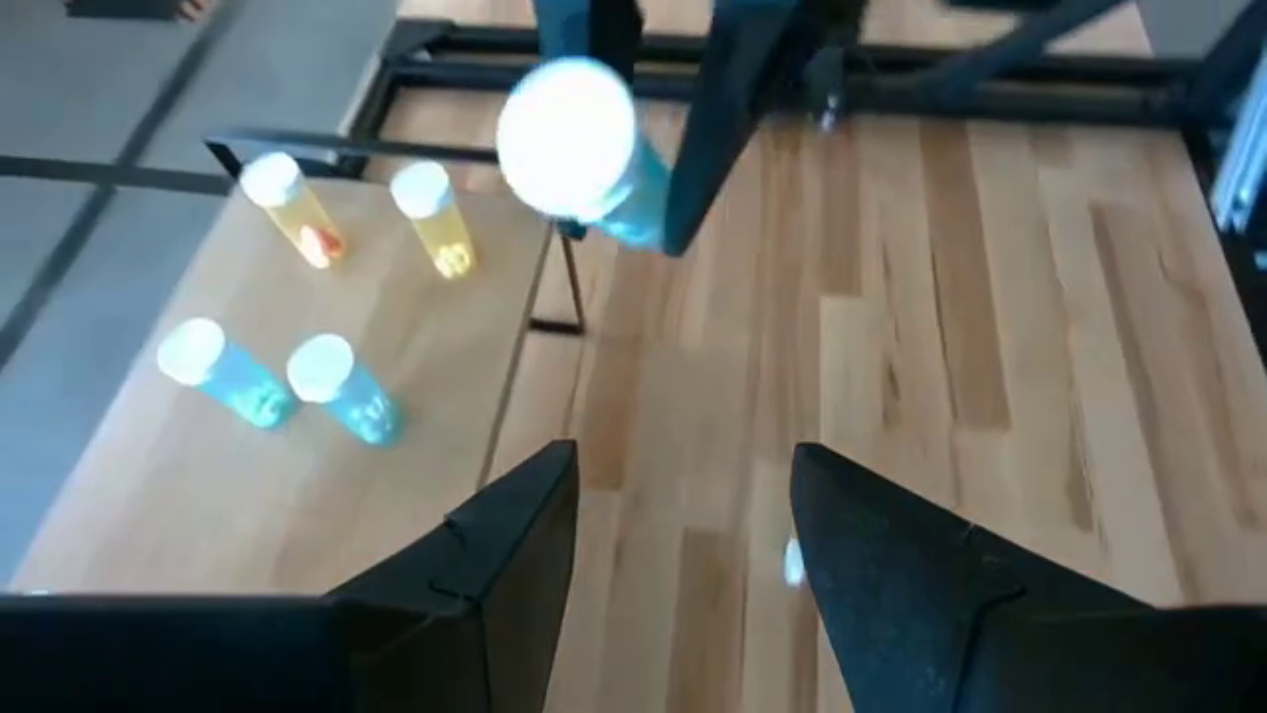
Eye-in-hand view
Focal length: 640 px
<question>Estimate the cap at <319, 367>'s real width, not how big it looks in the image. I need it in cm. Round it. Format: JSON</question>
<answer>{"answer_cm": 3}</answer>
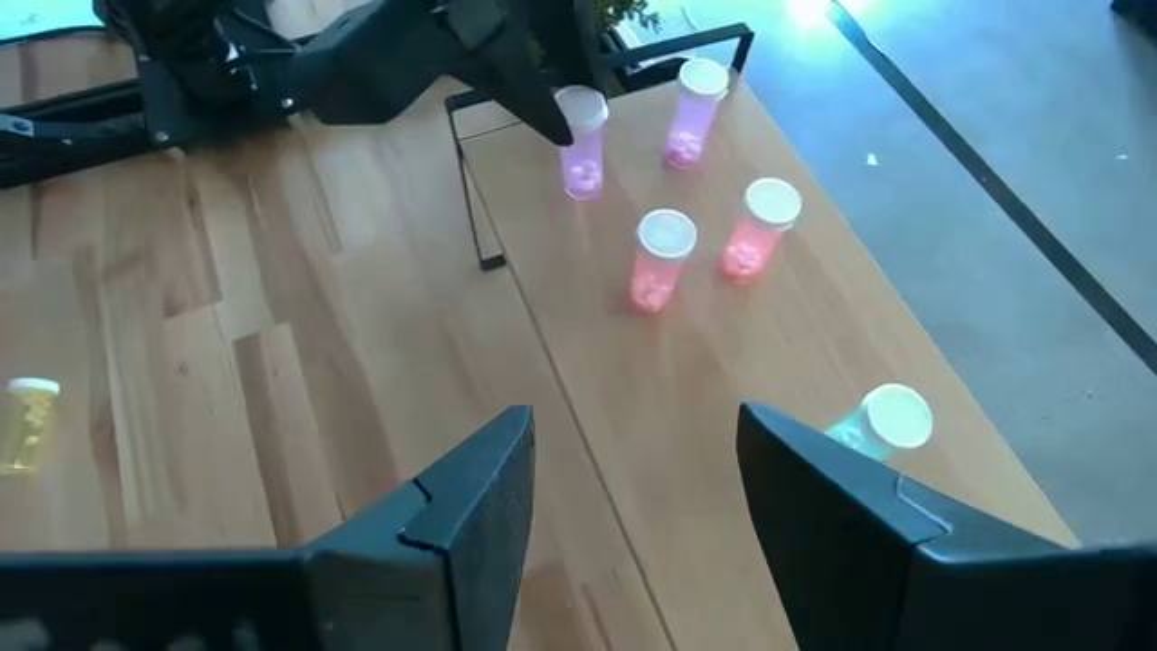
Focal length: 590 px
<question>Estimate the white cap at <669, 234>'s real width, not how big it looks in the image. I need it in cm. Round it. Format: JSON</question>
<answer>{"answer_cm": 3}</answer>
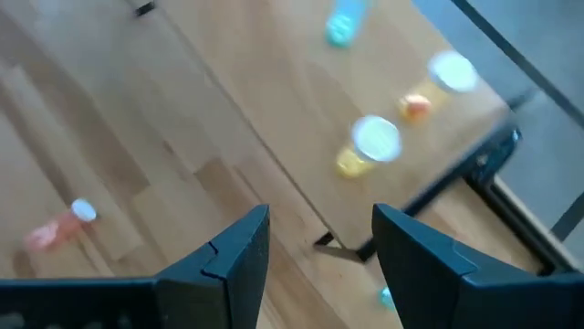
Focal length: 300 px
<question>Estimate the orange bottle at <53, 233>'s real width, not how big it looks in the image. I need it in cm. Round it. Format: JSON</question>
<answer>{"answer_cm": 3}</answer>
